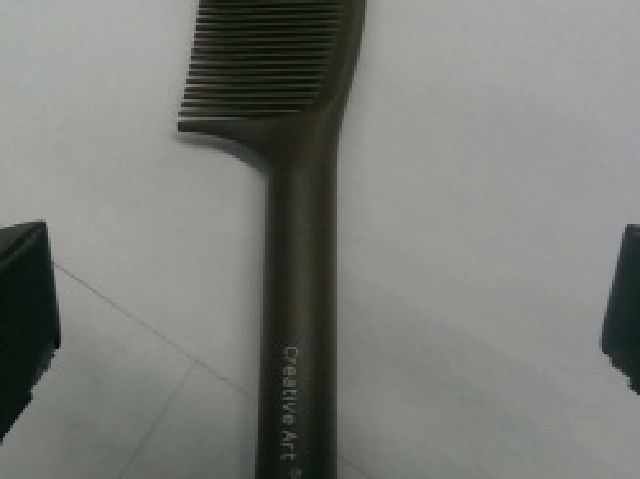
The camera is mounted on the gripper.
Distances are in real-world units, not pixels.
Q1. Between pixel x=126, y=240 and pixel x=113, y=393, how far is it?
A1. 1.6 inches

Q2. How much distance separates the camera from pixel x=126, y=240?
A2. 6.0 inches

Q3. depth of pixel x=138, y=42
A3. 6.5 inches

Q4. what is distance of pixel x=608, y=424 to the camera
A4. 5.9 inches

Q5. Estimate the true distance between pixel x=503, y=378 and pixel x=608, y=424.
A5. 1.1 inches

Q6. From the camera, how far is pixel x=503, y=378?
A6. 5.9 inches

Q7. Let me know whether pixel x=246, y=59 is farther from the camera than 10 inches. Answer yes or no.
A7. no

